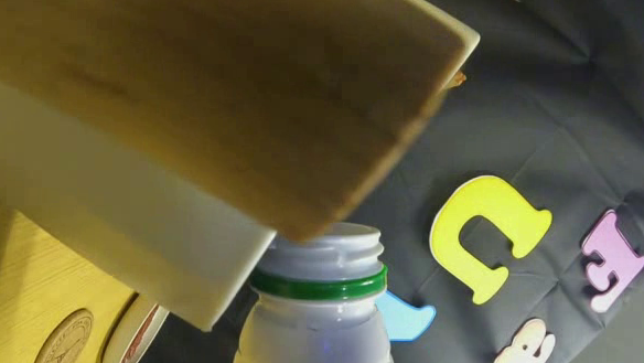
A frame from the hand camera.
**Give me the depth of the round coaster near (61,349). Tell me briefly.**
9.3 inches or so.

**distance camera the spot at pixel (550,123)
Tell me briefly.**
34.0 inches or so.

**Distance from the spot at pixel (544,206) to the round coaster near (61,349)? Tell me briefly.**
Roughly 42.8 inches in a straight line.

